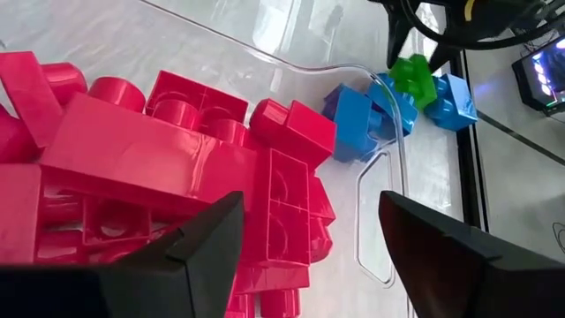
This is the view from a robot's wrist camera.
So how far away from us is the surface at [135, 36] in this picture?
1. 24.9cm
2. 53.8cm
1.
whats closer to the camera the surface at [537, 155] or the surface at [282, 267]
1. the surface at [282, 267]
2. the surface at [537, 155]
1.
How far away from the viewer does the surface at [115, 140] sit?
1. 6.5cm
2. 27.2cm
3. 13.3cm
3.
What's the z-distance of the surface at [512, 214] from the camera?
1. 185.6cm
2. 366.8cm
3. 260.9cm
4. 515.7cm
1.
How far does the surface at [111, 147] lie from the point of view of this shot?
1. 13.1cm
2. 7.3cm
1.
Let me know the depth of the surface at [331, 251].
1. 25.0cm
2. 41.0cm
1.
